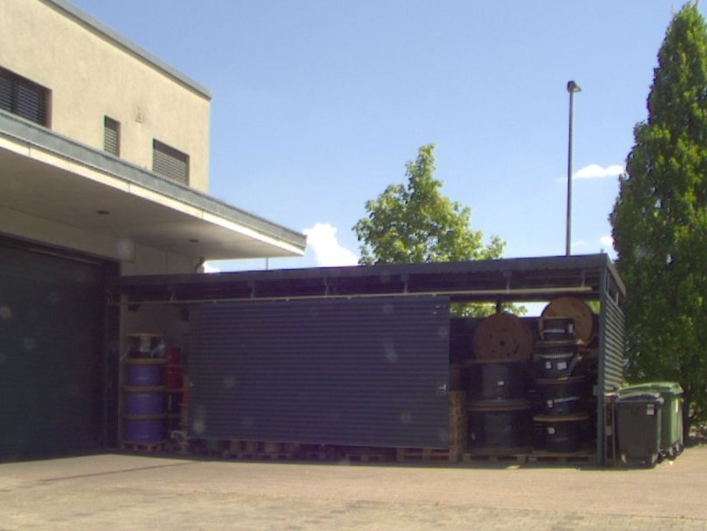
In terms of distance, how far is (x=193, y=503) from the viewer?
10128mm

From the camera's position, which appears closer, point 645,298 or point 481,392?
point 481,392

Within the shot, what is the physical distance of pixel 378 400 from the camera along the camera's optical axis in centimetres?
1631

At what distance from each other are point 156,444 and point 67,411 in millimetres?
2073

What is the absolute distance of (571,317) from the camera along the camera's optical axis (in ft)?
51.4

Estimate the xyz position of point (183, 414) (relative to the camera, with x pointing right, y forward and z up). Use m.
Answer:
(-3.83, 19.10, -3.22)

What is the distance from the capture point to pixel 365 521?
8.90 metres

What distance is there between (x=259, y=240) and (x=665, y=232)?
8.85m

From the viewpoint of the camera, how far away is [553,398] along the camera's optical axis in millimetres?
15628

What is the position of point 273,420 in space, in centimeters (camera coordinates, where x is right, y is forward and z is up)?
(-162, 1711, -299)

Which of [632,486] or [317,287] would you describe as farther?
[317,287]

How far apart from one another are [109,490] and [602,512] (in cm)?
632

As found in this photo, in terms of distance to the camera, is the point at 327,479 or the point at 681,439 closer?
the point at 327,479

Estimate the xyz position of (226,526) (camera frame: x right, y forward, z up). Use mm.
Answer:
(-1290, 8464, -2532)

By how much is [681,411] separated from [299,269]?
25.3 ft

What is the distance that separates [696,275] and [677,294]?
3.90 feet

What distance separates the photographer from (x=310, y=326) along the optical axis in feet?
56.1

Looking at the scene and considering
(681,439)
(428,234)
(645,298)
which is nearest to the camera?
(681,439)

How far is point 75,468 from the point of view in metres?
14.5

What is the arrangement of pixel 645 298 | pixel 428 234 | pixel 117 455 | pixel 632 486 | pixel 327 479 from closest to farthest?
pixel 632 486 < pixel 327 479 < pixel 117 455 < pixel 645 298 < pixel 428 234

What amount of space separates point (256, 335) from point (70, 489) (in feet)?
21.5

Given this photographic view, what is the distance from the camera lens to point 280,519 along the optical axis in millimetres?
9042

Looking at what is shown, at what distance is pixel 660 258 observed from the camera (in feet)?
68.9
